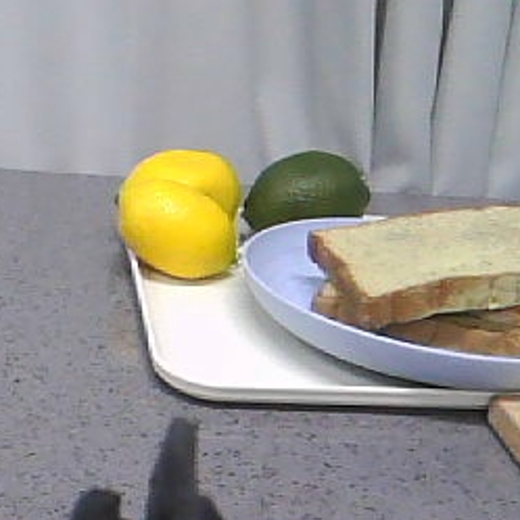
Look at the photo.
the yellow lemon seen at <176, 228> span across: 7.1cm.
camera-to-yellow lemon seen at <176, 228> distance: 62.2cm.
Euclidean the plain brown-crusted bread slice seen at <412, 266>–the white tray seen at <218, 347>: 11.5cm.
